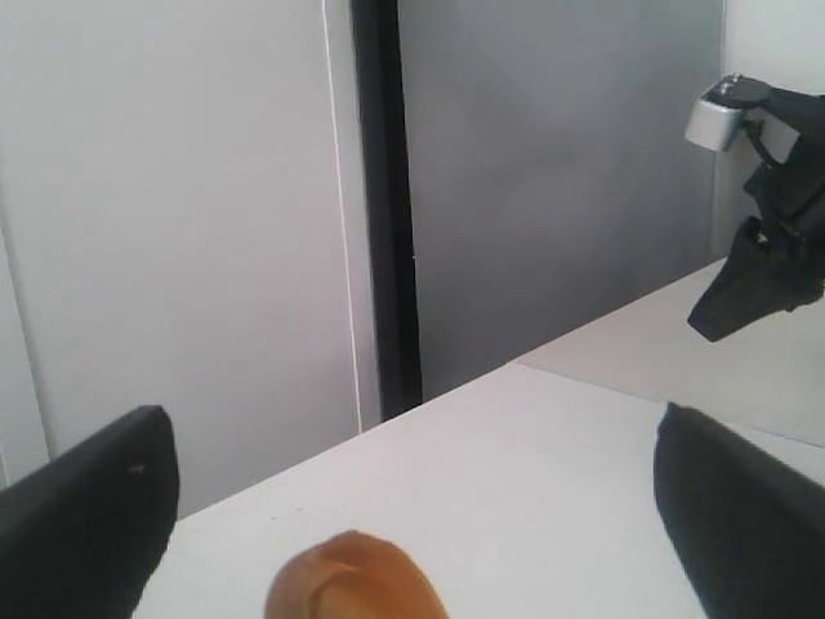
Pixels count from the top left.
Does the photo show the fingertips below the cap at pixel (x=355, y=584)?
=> no
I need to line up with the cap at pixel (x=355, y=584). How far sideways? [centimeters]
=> left 1.2 cm
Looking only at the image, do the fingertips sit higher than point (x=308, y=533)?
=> yes
